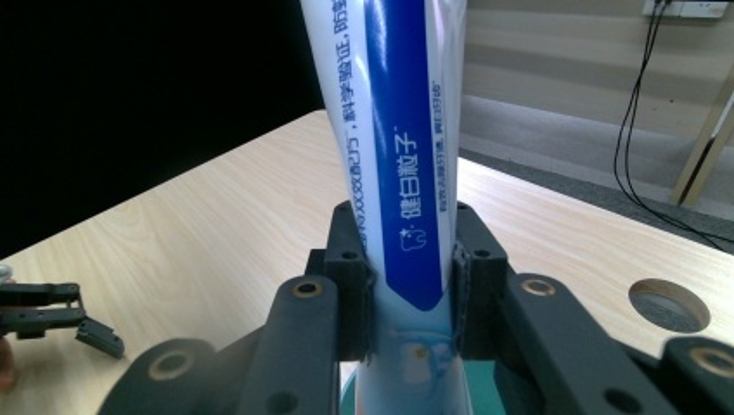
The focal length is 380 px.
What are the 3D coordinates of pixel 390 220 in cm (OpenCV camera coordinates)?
(0.5, 0.3, 7.9)

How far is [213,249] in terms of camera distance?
0.412 metres

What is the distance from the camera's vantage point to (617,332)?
0.273 metres

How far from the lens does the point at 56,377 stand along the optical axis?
310 millimetres

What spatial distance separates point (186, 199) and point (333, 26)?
48.9 centimetres

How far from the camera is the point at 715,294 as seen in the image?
11.26 inches

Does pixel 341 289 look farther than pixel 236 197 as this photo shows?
No

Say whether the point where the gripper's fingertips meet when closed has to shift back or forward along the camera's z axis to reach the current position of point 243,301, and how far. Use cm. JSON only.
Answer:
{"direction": "forward", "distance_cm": 23.5}

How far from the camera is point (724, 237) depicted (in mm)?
1157

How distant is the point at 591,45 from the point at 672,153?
0.438 meters

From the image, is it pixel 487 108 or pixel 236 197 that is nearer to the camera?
pixel 236 197

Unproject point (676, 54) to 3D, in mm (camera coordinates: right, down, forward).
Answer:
(881, -434, 1062)

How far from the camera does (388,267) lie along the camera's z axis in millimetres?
81

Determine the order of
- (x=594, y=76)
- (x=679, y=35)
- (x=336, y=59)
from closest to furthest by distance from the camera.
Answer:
1. (x=336, y=59)
2. (x=679, y=35)
3. (x=594, y=76)

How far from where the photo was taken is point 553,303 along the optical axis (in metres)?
0.066

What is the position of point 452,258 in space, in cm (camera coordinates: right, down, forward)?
(1.9, 1.2, 8.4)

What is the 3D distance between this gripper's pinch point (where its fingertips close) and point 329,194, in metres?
0.356

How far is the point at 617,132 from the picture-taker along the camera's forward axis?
1.299m

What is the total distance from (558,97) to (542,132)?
0.537 feet

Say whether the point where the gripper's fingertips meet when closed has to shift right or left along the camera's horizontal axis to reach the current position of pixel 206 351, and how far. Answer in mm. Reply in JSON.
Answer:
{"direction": "left", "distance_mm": 34}

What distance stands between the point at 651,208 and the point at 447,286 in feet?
5.106

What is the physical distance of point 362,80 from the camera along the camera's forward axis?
0.073 metres

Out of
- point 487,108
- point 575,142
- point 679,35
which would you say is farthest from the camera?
point 487,108

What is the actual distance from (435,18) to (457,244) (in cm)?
4.7

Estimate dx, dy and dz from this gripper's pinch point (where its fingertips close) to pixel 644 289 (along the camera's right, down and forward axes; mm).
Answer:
(222, 62, 196)

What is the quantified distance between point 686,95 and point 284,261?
4.293 feet
